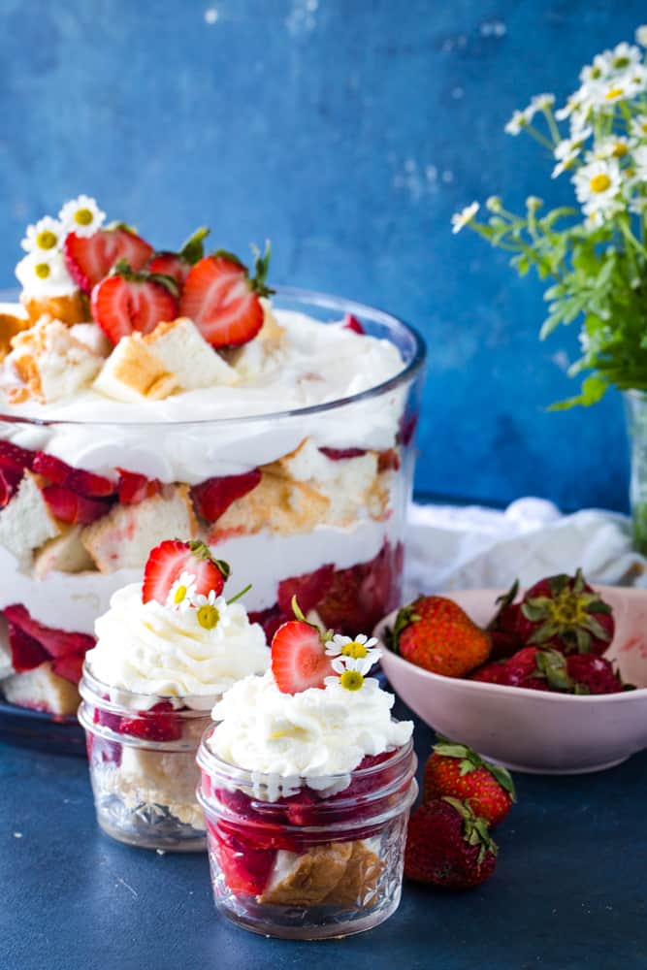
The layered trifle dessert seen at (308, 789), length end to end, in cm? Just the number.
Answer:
10.0
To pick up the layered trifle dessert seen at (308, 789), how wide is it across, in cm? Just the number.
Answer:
6.8
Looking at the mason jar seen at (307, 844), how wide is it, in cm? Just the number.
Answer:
6.3
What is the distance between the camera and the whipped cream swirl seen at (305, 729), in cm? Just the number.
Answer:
64.7
